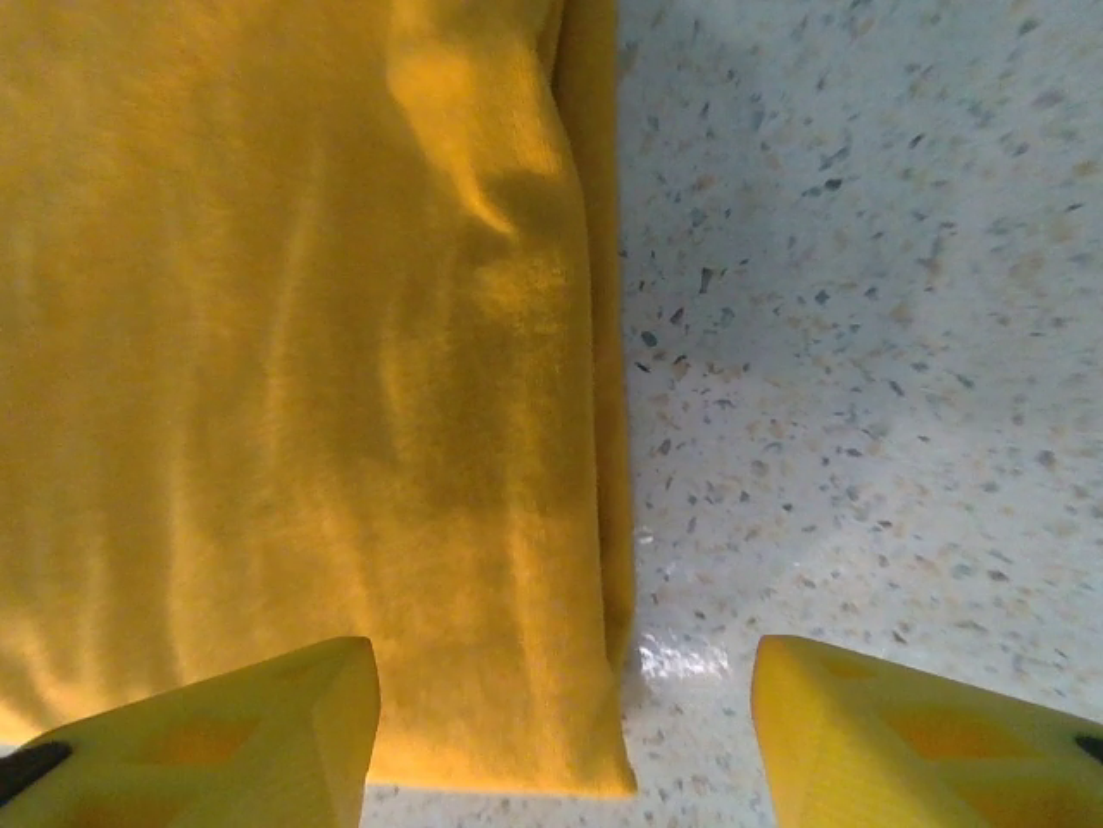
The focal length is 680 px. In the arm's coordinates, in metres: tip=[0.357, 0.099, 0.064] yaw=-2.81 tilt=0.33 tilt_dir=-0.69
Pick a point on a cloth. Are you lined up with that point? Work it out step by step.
Cloth: pixel (312, 395)
Where the gripper would land: (593, 578)
Error right in the image ≈ -0.053 m
Error up in the image ≈ 0.033 m
Image right, in the arm's axes = (cos(yaw), sin(yaw)) = (cos(-2.81), sin(-2.81)) = (-0.946, -0.326)
Image up, in the arm's axes = (-sin(yaw), cos(yaw)) = (0.326, -0.946)
Move = error right * image right + error up * image up = -0.053 * (-0.946, -0.326) + 0.033 * (0.326, -0.946) = (0.061, -0.014) m
New position = tip + move = (0.357, 0.099) + (0.061, -0.014) = (0.418, 0.085) m
Distance to move = sqrt(0.061^2 + (-0.014)^2) = 0.063 m
Lined up (within 0.02 m)? 0.063 >= 0.02, so no
